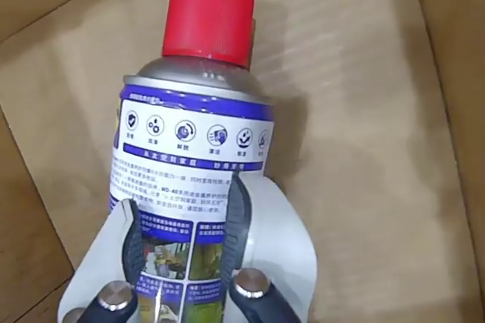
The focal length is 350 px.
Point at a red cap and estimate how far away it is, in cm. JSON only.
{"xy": [211, 9], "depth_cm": 11.2}
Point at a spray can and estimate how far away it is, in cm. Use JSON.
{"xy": [194, 121], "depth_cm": 10.4}
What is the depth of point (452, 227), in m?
0.161
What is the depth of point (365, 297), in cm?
18.1
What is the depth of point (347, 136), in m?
0.162
